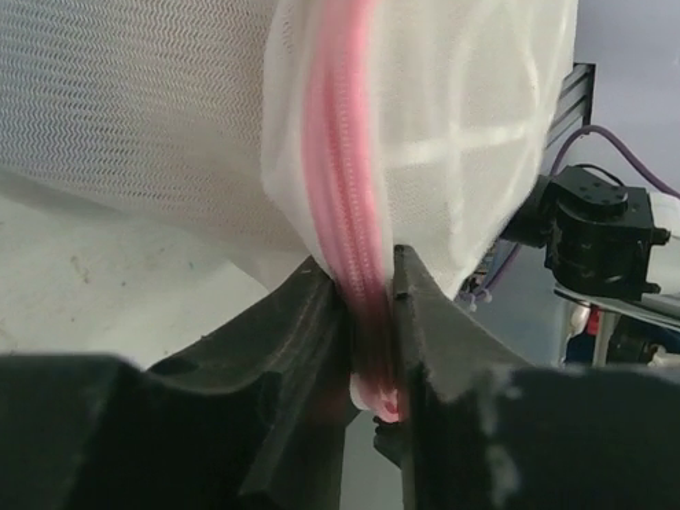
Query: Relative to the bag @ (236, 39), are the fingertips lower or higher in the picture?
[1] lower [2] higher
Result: [1] lower
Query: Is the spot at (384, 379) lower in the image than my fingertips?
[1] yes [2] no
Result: [1] yes
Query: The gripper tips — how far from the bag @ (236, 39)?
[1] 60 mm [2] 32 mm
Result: [1] 60 mm
